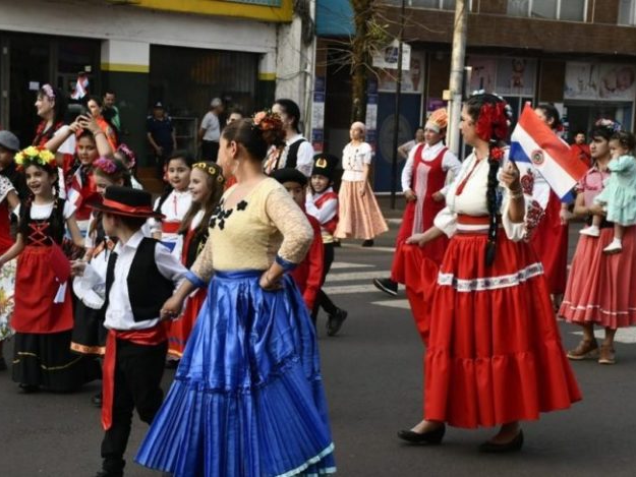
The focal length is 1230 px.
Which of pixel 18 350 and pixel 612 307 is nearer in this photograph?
pixel 18 350

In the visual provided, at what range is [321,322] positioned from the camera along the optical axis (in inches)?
454

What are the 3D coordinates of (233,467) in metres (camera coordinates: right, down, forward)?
(-0.39, 1.05, 5.66)

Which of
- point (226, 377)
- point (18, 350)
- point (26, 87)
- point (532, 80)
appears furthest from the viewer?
point (532, 80)

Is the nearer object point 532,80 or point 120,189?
point 120,189

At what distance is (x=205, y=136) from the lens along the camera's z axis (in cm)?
2374

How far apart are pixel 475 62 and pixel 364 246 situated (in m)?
13.3

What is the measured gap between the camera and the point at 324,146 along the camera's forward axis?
28286mm

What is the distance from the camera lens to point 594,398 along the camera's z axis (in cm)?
877

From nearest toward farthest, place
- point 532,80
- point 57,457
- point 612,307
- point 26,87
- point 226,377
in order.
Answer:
point 226,377 < point 57,457 < point 612,307 < point 26,87 < point 532,80

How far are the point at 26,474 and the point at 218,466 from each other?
145 cm

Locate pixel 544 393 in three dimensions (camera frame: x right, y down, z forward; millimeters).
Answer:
(1268, 864, 6902)

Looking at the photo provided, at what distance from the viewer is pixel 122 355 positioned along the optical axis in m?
6.37

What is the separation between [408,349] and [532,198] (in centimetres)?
364

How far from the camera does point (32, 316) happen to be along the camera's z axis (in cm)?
846

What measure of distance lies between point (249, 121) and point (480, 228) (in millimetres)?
1623

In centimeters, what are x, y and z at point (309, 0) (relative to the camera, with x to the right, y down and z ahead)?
(-17, -511, 2641)

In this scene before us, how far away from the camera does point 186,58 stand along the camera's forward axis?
83.3ft

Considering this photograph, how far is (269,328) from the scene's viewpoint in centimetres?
579

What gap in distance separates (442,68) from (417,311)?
74.7ft

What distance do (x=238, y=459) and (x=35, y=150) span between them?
3521mm

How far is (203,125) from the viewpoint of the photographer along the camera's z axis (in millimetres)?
23767
